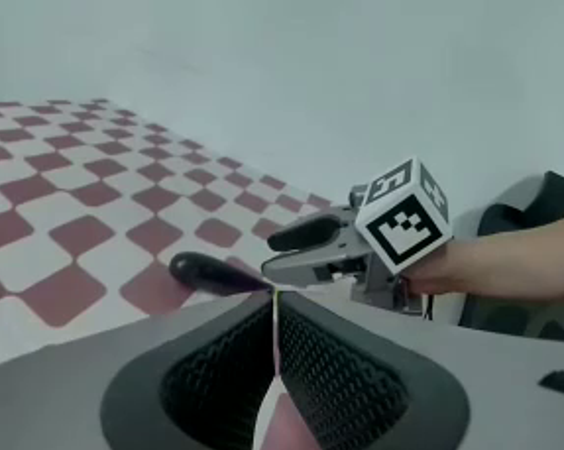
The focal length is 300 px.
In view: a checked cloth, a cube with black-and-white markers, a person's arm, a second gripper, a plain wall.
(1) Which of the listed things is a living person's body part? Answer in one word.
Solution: arm
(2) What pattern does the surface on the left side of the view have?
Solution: red and white checks
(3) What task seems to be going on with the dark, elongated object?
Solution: gripping or handing it over
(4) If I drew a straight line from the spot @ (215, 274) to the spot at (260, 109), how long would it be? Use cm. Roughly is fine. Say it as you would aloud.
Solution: Fifty-eight centimetres.
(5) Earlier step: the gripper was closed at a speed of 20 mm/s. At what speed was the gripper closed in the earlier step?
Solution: 20 mm/s
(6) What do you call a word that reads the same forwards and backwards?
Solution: a palindrome
